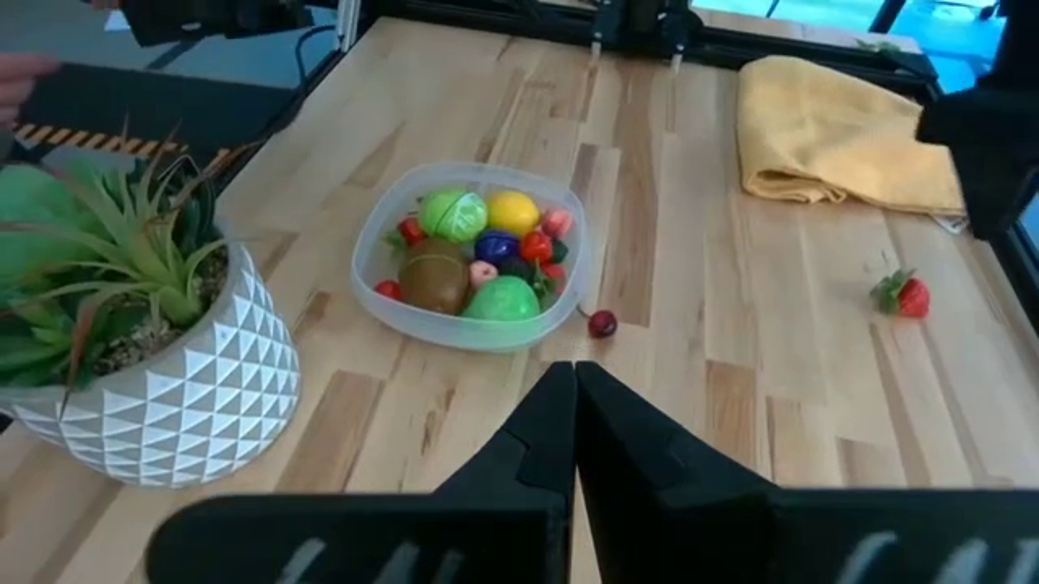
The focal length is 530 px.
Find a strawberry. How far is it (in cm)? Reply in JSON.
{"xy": [900, 294], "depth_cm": 42.3}
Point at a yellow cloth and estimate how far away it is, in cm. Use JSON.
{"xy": [832, 146], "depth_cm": 51.8}
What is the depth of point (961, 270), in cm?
47.2
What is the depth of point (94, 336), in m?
0.229
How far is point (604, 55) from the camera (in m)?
0.686
